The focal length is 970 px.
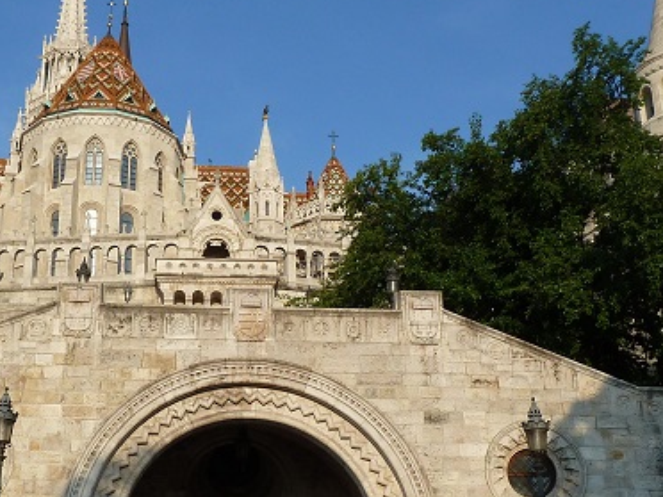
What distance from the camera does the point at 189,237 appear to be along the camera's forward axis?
53867mm

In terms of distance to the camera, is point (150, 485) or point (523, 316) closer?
point (150, 485)

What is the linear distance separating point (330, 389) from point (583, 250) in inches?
356

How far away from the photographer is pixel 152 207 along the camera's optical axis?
6726 centimetres

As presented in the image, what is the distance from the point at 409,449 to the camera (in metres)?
17.4

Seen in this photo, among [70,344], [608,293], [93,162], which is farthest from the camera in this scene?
[93,162]

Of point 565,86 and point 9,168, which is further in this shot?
point 9,168

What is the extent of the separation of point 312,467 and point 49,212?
4979 centimetres

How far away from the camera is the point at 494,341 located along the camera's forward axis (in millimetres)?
18597

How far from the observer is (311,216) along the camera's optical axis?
7413 centimetres

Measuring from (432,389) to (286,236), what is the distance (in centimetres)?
4130

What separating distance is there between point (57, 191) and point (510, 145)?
45769 millimetres

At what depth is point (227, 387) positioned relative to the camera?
1763cm

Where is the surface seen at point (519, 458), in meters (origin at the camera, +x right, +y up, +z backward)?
(3.37, -3.81, -17.81)

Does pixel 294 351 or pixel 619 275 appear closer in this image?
pixel 294 351

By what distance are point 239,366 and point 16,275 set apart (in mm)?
42552

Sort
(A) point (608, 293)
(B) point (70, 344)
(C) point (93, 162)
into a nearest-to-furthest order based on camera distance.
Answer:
(B) point (70, 344) < (A) point (608, 293) < (C) point (93, 162)

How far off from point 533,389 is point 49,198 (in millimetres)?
52912

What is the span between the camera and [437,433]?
17693 millimetres

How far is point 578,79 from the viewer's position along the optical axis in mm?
26932

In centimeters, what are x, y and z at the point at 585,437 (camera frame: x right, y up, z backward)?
(457, -344, -1802)

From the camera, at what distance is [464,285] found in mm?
24542

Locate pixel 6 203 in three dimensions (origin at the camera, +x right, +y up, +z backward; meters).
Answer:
(-23.67, 3.28, -68.56)
